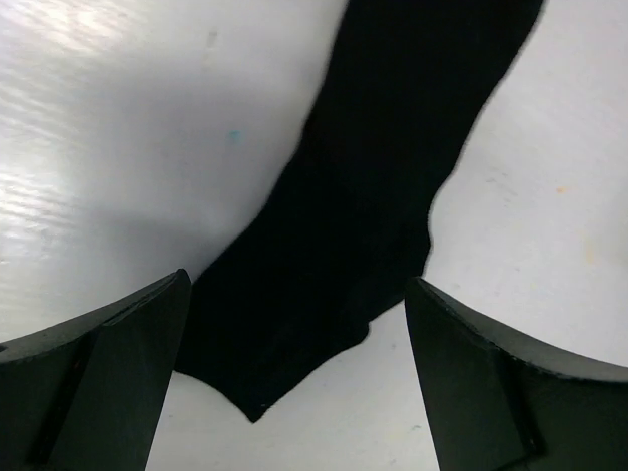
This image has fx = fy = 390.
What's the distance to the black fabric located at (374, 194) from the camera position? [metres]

0.190 m

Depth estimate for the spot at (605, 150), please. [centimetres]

24.7 cm

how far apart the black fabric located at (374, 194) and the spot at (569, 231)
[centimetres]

16.0 cm

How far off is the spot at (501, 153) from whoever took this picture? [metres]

0.215 m

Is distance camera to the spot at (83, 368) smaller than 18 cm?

yes

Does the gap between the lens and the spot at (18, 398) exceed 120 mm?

no

